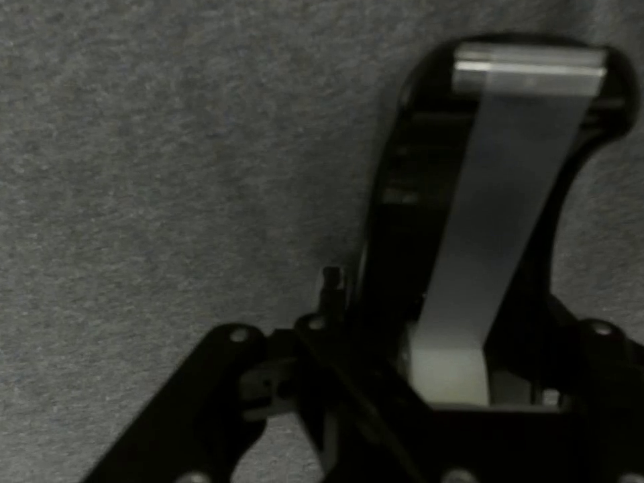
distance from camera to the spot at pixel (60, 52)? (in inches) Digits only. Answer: 6.1
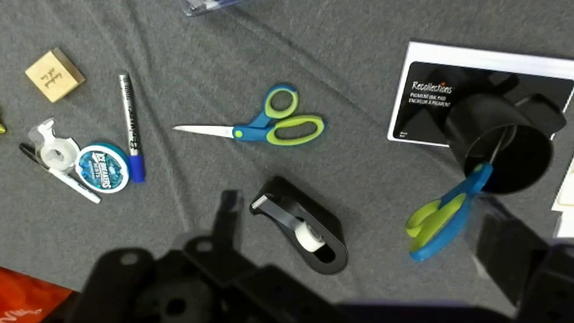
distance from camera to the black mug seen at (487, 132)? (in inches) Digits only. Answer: 16.2
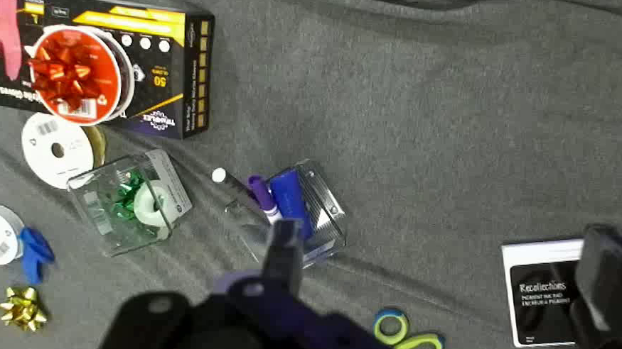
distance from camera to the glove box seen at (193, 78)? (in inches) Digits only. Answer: 22.5
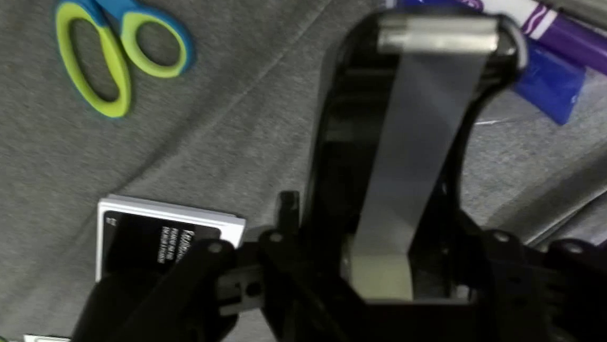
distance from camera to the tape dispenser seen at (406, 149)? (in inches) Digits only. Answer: 4.2
